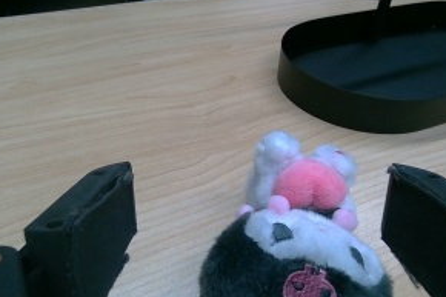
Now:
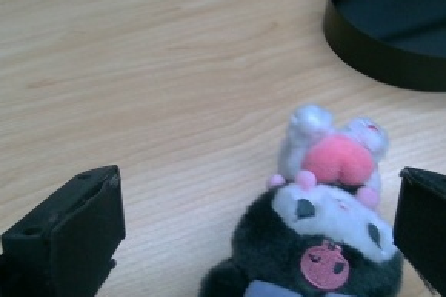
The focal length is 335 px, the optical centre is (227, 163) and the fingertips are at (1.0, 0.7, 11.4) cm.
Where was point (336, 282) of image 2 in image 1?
out of view
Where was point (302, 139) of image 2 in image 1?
[270, 165]
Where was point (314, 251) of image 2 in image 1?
[296, 277]
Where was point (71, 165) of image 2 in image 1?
[8, 212]
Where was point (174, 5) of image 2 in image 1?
[133, 61]
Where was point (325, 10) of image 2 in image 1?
[278, 66]
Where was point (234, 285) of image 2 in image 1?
out of view
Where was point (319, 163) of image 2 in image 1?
[291, 186]
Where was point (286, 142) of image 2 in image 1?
[254, 171]
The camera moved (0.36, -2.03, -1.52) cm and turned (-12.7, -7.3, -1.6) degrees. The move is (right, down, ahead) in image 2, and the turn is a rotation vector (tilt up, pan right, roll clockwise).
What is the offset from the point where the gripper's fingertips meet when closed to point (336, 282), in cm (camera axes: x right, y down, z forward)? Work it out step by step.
Same point in image 1: out of view, so can't triangulate
Estimated depth ≈ 12.9 cm
Right of the camera = (x − centre x) × depth ÷ focal length = (336 − 227) × 12.9 ÷ 335 = 4.2 cm
Down from the camera = (y − centre y) × depth ÷ focal length = (282 − 163) × 12.9 ÷ 335 = 4.6 cm
From the fingertips = (right, down, depth) − fingertips = (4.2, 4.6, 12.9) − (1.0, 0.7, 11.4) = (3.2, 3.9, 1.5) cm
Between the fingers? no
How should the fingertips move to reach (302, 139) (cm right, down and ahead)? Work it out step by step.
Same point in image 1: (270, 165)
Lens distortion: small
Without the rotation = (270, 165) rotated by (12.7, 7.3, 1.6) degrees = (317, 90)
Shift in y = 90 − 139 = -49 px
Pixels from centre = 90 − 163 = -73 px
Depth = (focal length × move down − pixels from centre × move ahead) ÷ shift = (335 × (-2.03) − (-73) × (-1.52)) ÷ (-49) = (-680.05 − 110.96) ÷ (-49) = -791.01 ÷ (-49) = 16.1 cm
Right of the camera = (x − centre x) × depth ÷ focal length = (302 − 227) × 16.1 ÷ 335 = 3.6 cm
Down from the camera = (y − centre y) × depth ÷ focal length = (139 − 163) × 16.1 ÷ 335 = -1.2 cm
From the fingertips = (right, down, depth) − fingertips = (3.6, -1.2, 16.1) − (1.0, 0.7, 11.4) = (2.6, -1.9, 4.7) cm
Between the fingers? no
